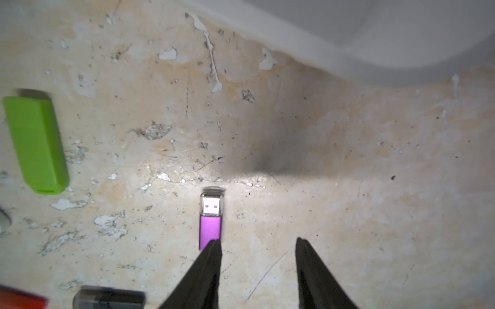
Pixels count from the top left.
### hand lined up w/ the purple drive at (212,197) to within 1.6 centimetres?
no

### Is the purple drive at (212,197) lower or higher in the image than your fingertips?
In the image, the purple drive at (212,197) appears higher than the fingertips.

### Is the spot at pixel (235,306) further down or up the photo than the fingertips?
In the photo, the spot at pixel (235,306) appears further down.

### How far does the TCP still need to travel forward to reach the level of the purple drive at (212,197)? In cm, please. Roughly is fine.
Close to 4 centimetres.

